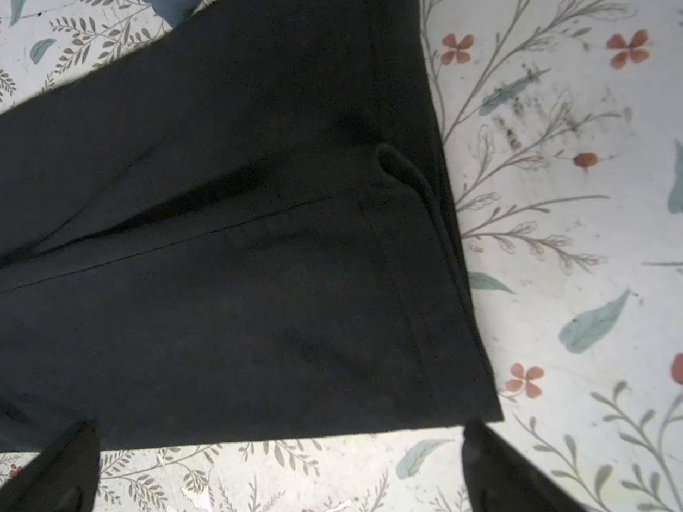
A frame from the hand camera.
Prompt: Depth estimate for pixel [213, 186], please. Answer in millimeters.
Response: 178

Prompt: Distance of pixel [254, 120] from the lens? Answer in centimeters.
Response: 17.3

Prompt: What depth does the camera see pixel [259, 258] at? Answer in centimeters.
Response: 17.7

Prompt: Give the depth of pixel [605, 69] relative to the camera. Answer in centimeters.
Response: 16.3

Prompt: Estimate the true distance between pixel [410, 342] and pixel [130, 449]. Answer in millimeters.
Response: 180

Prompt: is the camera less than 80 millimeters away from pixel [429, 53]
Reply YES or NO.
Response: NO

